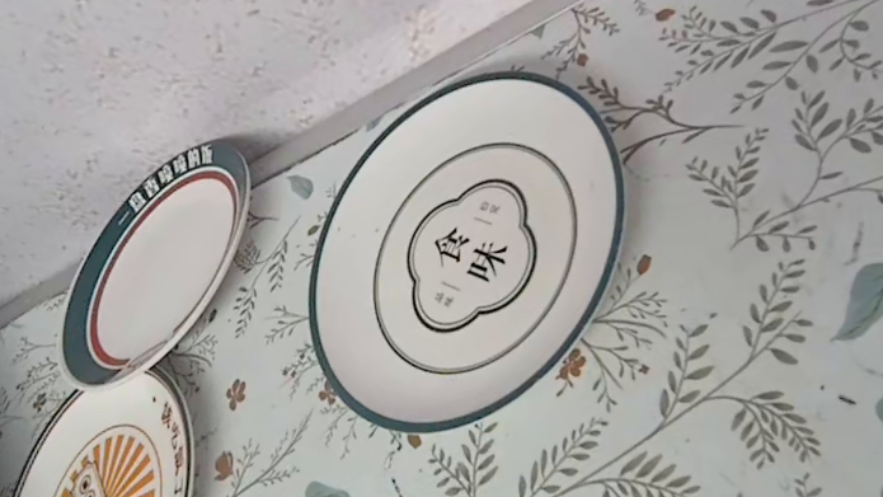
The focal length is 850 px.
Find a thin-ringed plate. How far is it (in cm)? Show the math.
Location: (474, 221)
Edges: (380, 424), (551, 81)
Size in pixels = √((551 - 380)² + (424 - 81)²) = 383 px
Real size ≈ 18.0 cm
Depth = focal length × real size / size in pixels = 850 × 18.0 / 383 = 39.9 cm
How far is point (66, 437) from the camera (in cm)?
57.2
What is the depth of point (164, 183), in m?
0.622
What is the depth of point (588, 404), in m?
0.360
